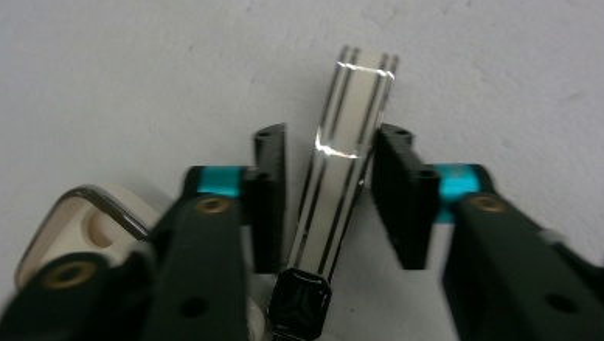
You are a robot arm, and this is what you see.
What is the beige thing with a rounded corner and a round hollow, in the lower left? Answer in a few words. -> Unclear; a beige piece with a shiny rim
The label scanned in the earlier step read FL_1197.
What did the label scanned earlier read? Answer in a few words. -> FL_1197
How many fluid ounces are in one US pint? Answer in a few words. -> 16 US fluid ounces
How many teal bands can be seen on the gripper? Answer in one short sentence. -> There are two teal bands on the gripper.
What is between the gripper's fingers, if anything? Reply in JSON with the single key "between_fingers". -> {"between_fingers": "a glossy cream strip with silver and dark stripes"}
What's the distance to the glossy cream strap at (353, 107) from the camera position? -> Around 9.9 centimetres
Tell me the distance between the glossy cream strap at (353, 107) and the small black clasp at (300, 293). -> Around 5.6 centimetres
